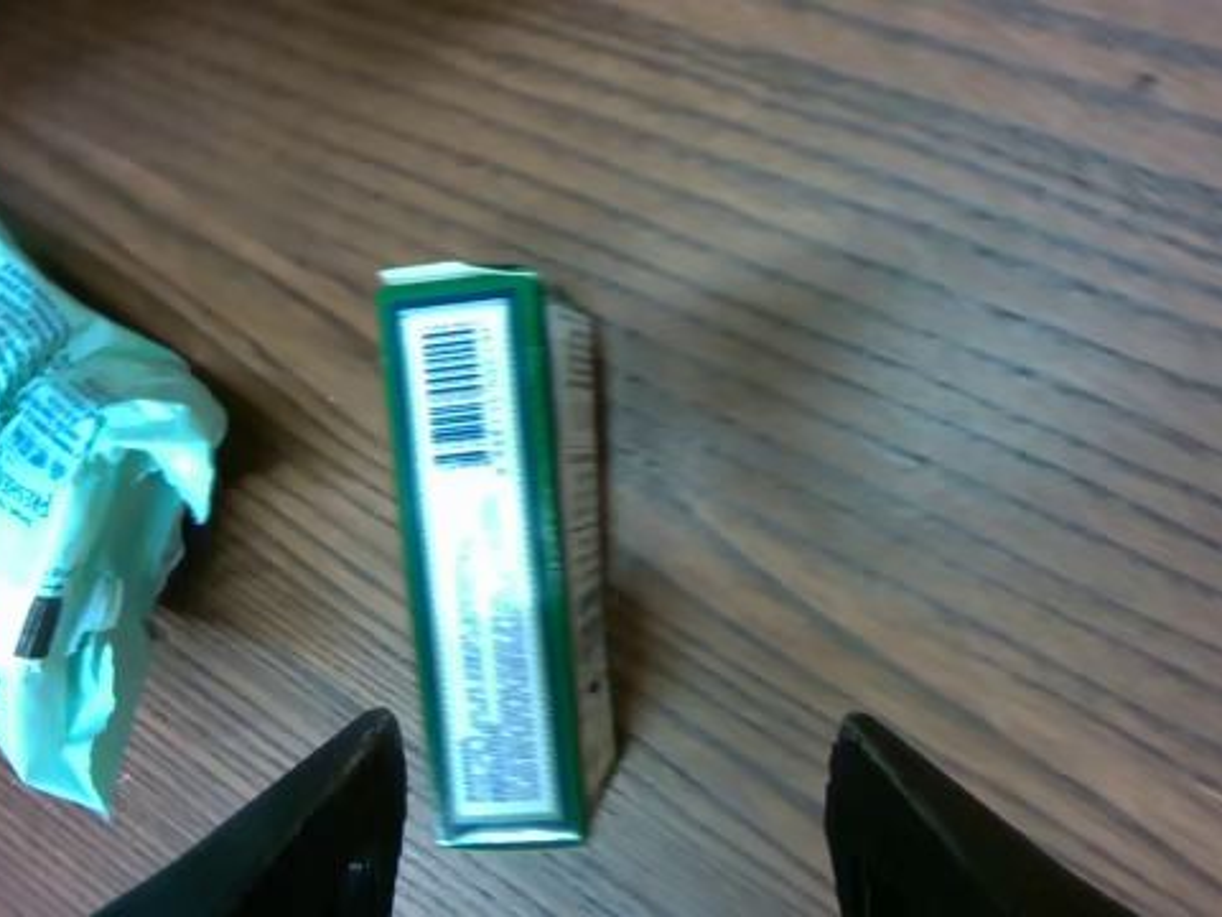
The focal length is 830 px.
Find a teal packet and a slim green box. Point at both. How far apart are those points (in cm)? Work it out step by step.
Teal packet: pixel (16, 429), depth ≈ 13.5 cm
Slim green box: pixel (484, 345), depth ≈ 13.2 cm
Gap in the image plane ≈ 7.9 cm
Depth gap = 13.5 - 13.2 = 0.3 cm
Straight-line distance = √(gap in the image plane² + depth gap²) = √(7.9² + 0.3²) = 7.9 cm
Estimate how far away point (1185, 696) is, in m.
0.143
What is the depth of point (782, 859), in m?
0.157
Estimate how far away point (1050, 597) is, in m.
0.147
